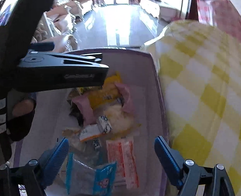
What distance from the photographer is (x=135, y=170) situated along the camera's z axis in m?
0.186

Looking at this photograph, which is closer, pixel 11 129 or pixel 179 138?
pixel 11 129

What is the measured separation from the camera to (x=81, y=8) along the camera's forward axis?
100.50 inches

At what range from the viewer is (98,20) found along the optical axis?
2.555 metres

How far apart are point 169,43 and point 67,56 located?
281mm

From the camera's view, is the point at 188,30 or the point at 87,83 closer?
the point at 87,83

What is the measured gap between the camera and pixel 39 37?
1.231 m

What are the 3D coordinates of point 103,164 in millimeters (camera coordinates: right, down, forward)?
(-31, 122, 194)

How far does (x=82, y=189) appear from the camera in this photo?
150 millimetres

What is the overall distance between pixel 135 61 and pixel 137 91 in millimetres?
87

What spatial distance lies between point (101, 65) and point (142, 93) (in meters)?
0.245

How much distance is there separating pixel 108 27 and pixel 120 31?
0.351 meters

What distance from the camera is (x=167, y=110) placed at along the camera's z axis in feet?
0.570

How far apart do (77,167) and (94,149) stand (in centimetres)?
6.3

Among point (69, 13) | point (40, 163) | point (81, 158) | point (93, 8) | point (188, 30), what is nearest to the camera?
point (40, 163)

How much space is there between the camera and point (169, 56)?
0.242m

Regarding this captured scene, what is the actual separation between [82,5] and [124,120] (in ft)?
12.319

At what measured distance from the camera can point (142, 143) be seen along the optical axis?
24.8 centimetres

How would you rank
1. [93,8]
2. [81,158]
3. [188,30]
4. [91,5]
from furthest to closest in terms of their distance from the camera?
[93,8]
[91,5]
[188,30]
[81,158]

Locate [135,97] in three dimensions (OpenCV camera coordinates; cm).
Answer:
(4.2, -0.2, 32.5)

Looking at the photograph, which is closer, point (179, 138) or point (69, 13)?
point (179, 138)

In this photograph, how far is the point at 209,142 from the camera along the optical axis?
0.131 meters

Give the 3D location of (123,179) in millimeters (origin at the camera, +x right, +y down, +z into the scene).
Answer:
(7, 141, 174)
